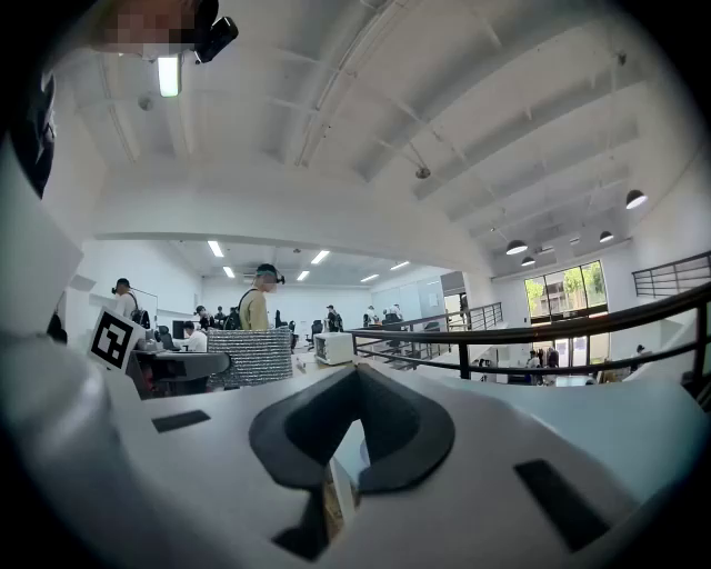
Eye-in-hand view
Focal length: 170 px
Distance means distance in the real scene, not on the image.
Kindly provide the distance between pixel (466, 220) and pixel (383, 289). Roughly is fine. Reply in plain English.
Answer: My estimate is 3.8 meters.
If you measured straight from the scrubber located at (250, 359) to pixel (371, 303) with a ruler, what would you get? Roughly is fine. Reply in plain English.
Answer: Best guess: 6.6 meters.
What's the depth of the scrubber located at (250, 359) in this frame? Roughly is fine. Reply in plain English.
Answer: The camera is 0.2 meters from the scrubber located at (250, 359).
